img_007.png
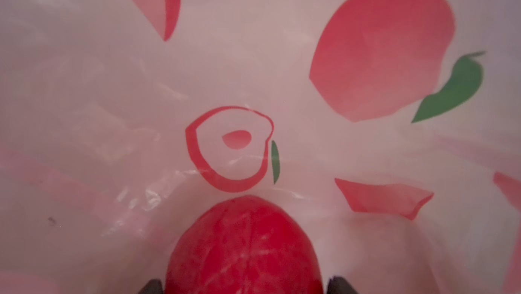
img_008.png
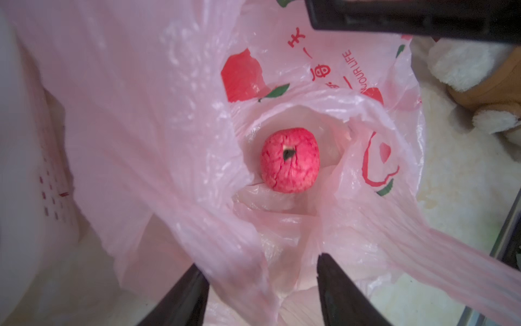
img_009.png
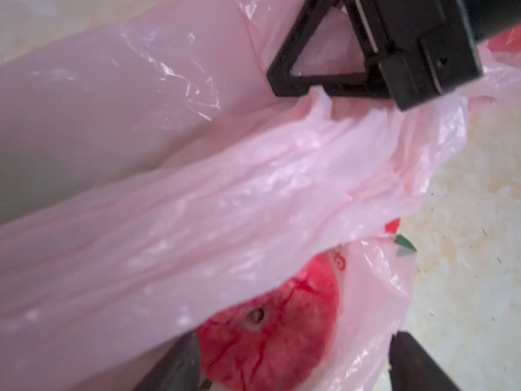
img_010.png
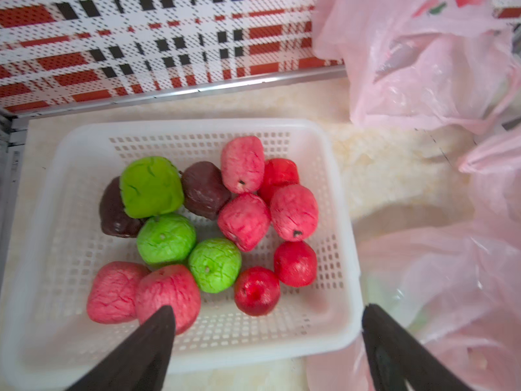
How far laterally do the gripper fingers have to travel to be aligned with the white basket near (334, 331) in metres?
Right by 0.070 meters.
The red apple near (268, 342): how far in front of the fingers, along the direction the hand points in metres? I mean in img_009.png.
0.020 meters.
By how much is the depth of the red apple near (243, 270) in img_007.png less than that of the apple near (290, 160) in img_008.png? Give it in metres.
0.086 meters.
